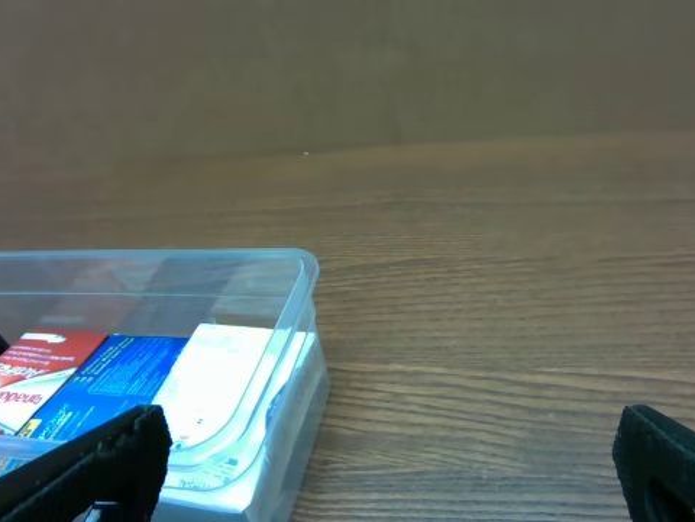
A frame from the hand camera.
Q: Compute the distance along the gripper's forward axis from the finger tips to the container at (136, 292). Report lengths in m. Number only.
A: 0.200
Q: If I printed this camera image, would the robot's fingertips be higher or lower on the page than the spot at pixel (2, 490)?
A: higher
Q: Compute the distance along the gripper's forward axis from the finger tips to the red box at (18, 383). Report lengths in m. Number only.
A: 0.173
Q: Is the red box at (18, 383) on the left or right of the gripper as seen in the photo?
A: left
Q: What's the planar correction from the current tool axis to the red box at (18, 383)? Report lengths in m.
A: left 0.245 / down 0.132
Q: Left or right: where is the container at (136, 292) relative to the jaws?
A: left
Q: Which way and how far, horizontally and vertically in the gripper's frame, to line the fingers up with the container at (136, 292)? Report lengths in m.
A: left 0.166 / down 0.078
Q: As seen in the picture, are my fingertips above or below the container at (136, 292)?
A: below
